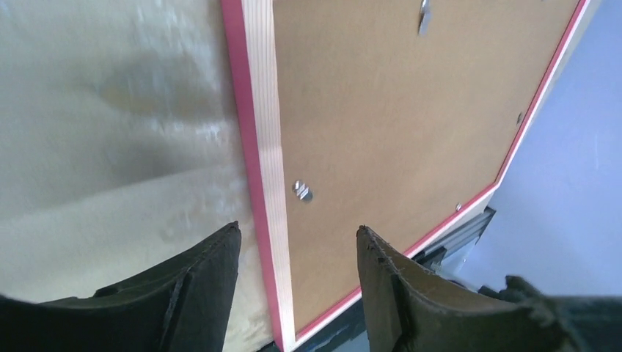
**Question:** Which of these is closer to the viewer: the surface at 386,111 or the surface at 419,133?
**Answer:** surface at 386,111

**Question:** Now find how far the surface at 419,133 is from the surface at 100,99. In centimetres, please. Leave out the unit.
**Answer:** 23.1

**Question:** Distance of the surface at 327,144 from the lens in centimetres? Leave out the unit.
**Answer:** 20.5

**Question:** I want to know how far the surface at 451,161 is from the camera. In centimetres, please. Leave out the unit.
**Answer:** 35.3

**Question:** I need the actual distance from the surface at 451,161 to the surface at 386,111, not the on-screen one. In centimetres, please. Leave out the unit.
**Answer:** 16.6

